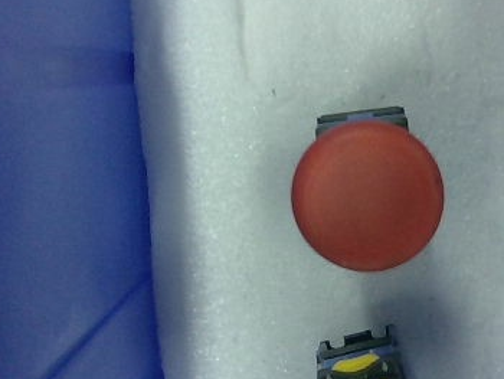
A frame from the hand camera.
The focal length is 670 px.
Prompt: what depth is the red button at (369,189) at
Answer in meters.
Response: 0.164

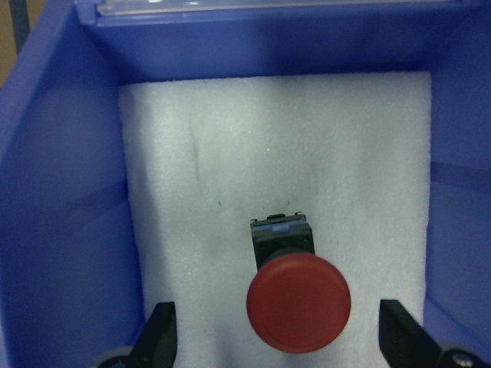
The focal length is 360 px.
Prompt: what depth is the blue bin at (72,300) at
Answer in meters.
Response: 0.133

